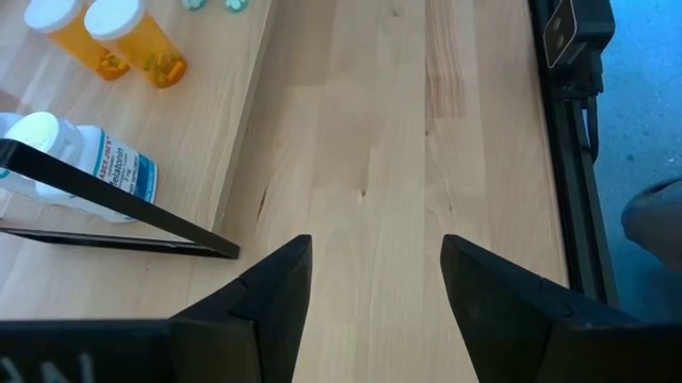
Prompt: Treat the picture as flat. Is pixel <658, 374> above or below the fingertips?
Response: below

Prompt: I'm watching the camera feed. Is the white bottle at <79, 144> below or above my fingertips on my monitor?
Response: above

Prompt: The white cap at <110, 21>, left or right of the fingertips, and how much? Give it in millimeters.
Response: left by 184

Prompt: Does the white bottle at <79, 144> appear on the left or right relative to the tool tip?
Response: left

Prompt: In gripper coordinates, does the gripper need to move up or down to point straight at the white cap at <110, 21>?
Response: up

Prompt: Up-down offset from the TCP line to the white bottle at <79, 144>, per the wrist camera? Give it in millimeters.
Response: up by 14

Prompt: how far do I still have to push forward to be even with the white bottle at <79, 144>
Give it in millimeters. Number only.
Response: 108

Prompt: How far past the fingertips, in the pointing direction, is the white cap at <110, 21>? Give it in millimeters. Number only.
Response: 184

